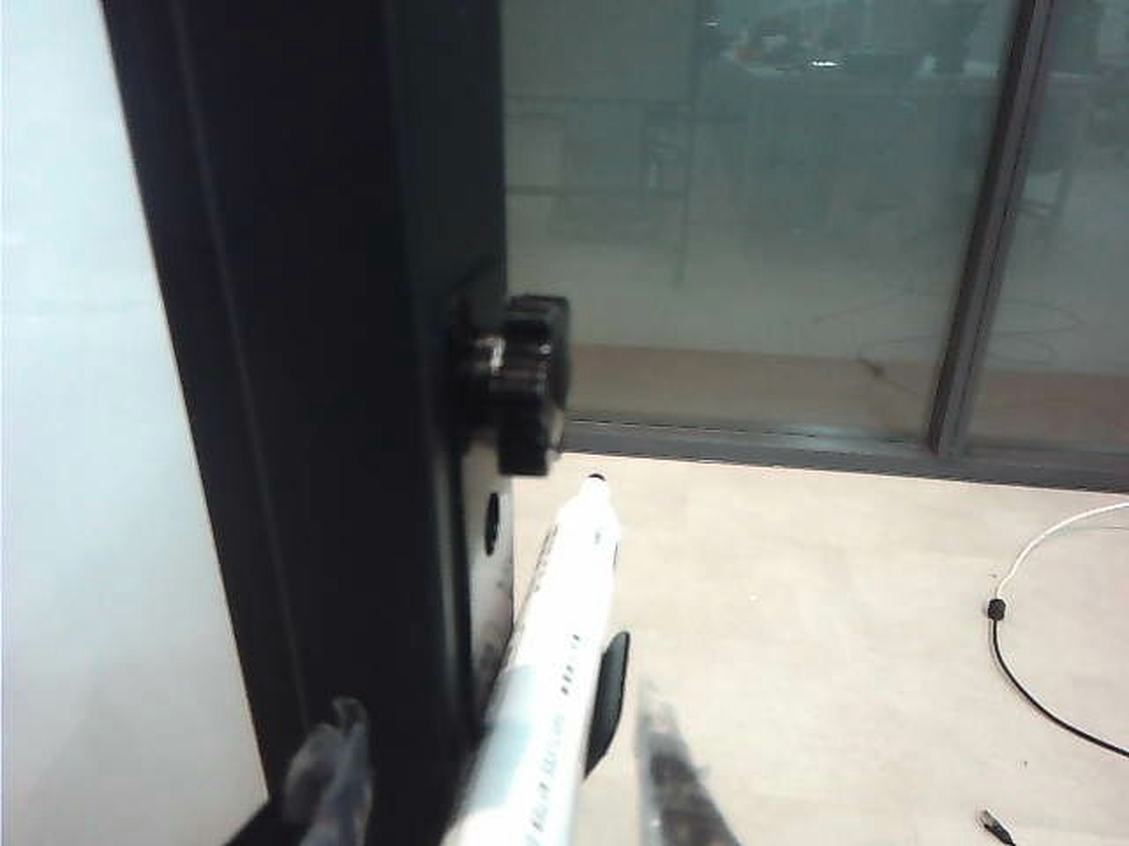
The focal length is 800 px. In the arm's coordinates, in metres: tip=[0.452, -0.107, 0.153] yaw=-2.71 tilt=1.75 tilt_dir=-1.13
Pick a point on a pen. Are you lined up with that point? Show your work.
Pen: pixel (553, 681)
Spot straight below the gripper: (499, 767)
Error right in the image ≈ 0.005 m
Error up in the image ≈ 0.016 m
Image right, in the arm's axes = (cos(yaw), sin(yaw)) = (cos(-2.71), sin(-2.71)) = (-0.908, -0.418)
Image up, in the arm's axes = (-sin(yaw), cos(yaw)) = (0.418, -0.908)
Move = error right · image right + error up · image up = 0.005 · (-0.908, -0.418) + 0.016 · (0.418, -0.908) = (0.002, -0.017) m
Target = tip + move = (0.452, -0.107) + (0.002, -0.017) = (0.454, -0.124) m
Distance to move = √(0.002² + (-0.017)²) = 0.017 m
Lined up (within 0.02 m)? 0.017 < 0.02, so yes
